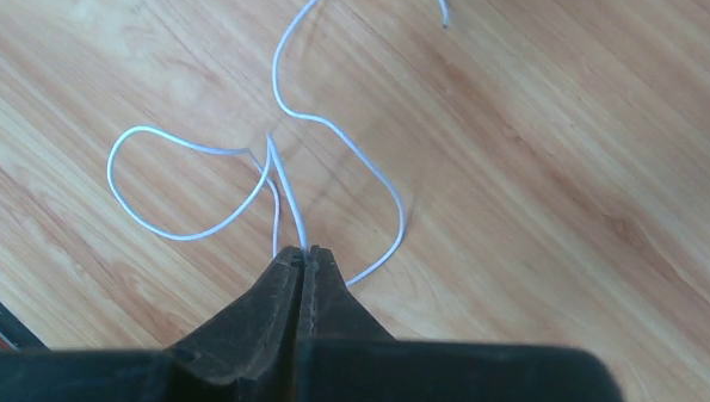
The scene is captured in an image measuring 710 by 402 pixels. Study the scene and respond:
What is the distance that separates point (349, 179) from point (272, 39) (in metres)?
0.070

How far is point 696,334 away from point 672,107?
0.094 m

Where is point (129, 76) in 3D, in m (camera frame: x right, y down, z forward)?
(-0.108, -0.060, 0.238)

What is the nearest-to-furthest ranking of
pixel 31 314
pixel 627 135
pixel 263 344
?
pixel 263 344 < pixel 627 135 < pixel 31 314

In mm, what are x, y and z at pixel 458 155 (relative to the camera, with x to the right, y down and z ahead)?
(43, -19, 220)

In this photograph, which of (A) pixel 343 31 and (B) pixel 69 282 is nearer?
(A) pixel 343 31

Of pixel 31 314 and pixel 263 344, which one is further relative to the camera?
pixel 31 314

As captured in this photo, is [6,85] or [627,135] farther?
[6,85]

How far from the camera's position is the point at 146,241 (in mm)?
256

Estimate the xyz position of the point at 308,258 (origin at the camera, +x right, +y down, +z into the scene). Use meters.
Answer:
(-0.013, 0.015, 0.135)

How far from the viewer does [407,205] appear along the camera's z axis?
228 mm

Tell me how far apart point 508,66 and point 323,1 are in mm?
81

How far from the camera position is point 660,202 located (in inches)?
8.27

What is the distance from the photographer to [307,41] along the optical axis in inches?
8.69

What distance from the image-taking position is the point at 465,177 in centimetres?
22.1

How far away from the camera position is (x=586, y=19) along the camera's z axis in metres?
0.201

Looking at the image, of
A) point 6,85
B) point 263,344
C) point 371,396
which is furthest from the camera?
point 6,85

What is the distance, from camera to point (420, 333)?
24.0 centimetres

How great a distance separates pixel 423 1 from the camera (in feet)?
0.687

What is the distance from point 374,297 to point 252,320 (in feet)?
0.504

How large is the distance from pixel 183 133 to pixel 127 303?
0.327 feet

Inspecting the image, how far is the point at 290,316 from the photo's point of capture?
0.326ft

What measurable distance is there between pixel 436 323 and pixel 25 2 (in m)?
0.252
